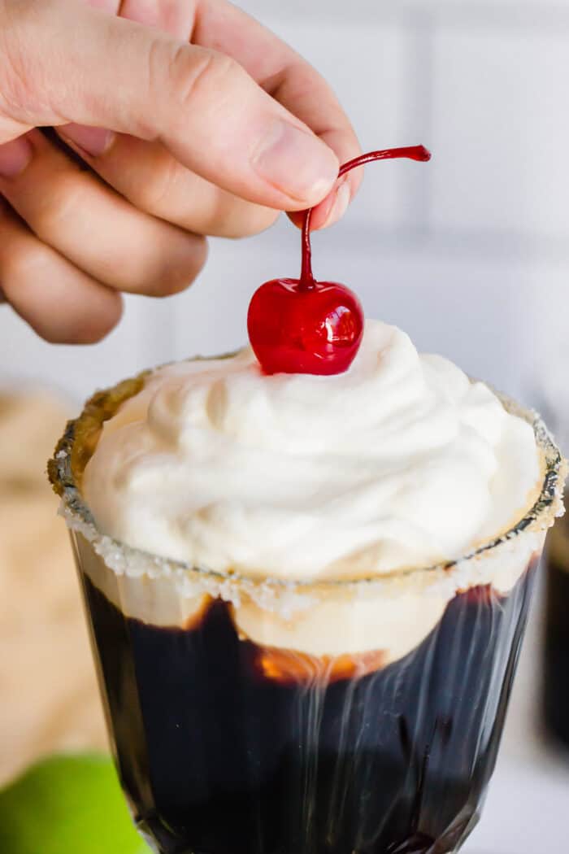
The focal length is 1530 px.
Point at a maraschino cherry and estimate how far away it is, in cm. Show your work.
Position in the image: (312, 307)
Edge pixels: (280, 372), (389, 149)
Size in the image = sqrt((389 - 280)**2 + (372 - 149)**2) = 248 px
Actual size ~ 4.2 cm
Distance = focal length * actual size / size in the image = 1530 * 4.2 / 248 = 25.9 cm
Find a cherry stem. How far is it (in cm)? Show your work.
Position in the image: (347, 167)
Edge pixels: (299, 284), (409, 145)
Size in the image = sqrt((409 - 299)**2 + (284 - 145)**2) = 177 px
Actual size ~ 3.1 cm
Distance = focal length * actual size / size in the image = 1530 * 3.1 / 177 = 26.8 cm
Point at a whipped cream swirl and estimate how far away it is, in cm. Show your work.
Position in the image: (311, 464)
Edge pixels: (86, 474), (536, 457)
Size in the image = sqrt((536 - 86)**2 + (474 - 457)**2) = 450 px
Actual size ~ 7.4 cm
Distance = focal length * actual size / size in the image = 1530 * 7.4 / 450 = 25.2 cm
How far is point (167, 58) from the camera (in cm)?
26.4
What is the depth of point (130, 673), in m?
0.26
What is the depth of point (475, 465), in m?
0.25
